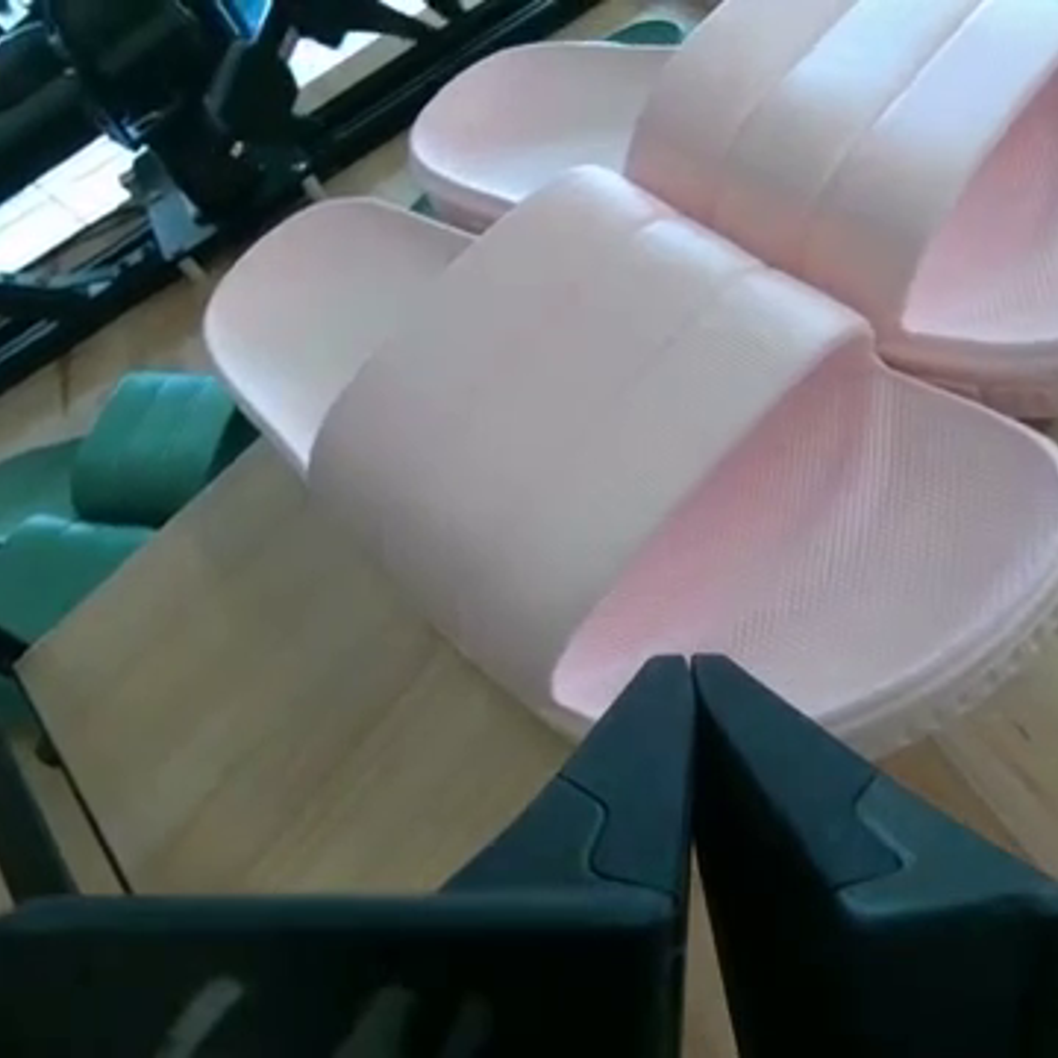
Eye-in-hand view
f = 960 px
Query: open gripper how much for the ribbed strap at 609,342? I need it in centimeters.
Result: 8.8 centimeters
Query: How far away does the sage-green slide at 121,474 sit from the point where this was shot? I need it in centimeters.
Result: 47.1 centimeters
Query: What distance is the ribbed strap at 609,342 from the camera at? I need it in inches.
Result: 6.7 inches
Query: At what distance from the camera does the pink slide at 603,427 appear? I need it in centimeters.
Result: 16.2 centimeters
